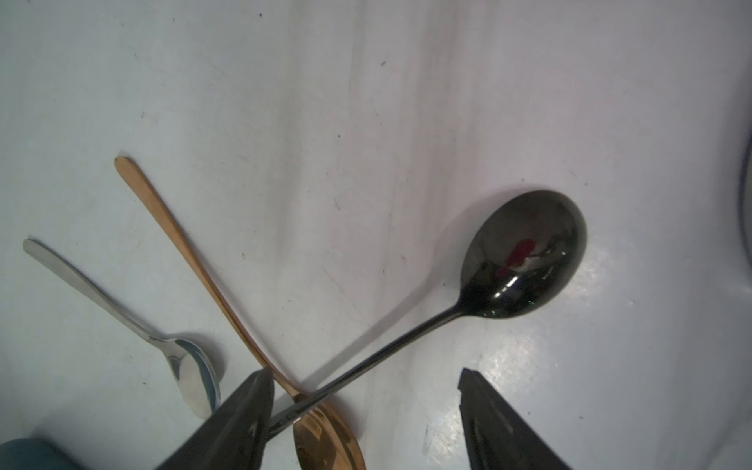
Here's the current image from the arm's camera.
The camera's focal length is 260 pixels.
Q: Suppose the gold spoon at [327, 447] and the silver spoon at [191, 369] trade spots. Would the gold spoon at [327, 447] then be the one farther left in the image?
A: yes
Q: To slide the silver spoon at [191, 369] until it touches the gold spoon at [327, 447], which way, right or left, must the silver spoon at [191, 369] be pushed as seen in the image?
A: right
